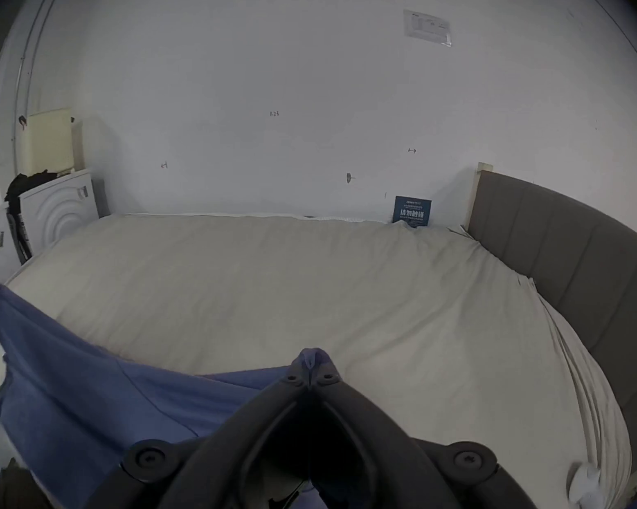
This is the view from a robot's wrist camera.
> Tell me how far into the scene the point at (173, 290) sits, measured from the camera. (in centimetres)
46.2
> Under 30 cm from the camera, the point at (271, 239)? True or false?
false
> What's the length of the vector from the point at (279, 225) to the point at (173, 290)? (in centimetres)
50.2
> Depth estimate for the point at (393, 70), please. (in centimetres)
77.2
